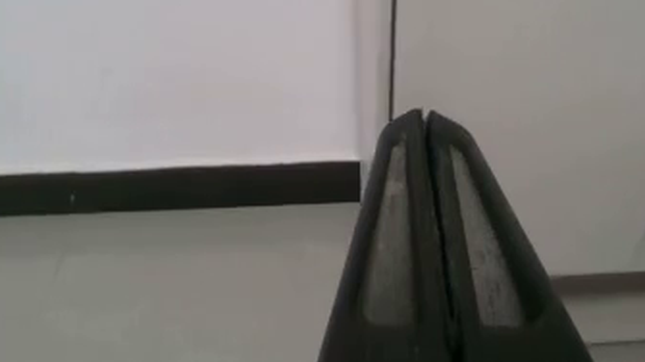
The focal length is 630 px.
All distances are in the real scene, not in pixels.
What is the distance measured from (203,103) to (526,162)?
465 mm

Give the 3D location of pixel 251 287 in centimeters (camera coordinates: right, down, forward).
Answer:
(-9.7, 14.5, 87.2)

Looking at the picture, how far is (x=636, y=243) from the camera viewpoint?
2.169 ft

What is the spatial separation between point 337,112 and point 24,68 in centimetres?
40.9

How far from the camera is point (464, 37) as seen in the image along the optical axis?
491 millimetres

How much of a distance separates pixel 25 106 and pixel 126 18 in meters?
0.197

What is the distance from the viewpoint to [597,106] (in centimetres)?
54.0

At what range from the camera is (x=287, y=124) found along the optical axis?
2.928 feet

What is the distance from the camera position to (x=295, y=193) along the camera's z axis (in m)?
0.954

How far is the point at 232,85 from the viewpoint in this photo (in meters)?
0.852

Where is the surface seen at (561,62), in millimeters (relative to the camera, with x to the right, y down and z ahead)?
(199, -99, 509)

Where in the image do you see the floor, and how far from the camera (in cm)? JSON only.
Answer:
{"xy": [49, 328], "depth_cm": 84.4}

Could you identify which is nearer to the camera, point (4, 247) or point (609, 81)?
point (609, 81)

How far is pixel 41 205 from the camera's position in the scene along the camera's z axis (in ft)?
3.105

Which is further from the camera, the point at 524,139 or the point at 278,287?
the point at 278,287

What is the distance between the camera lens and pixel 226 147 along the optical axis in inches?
35.92

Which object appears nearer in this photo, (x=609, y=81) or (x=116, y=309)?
(x=609, y=81)

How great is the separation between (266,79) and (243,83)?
1.24 inches
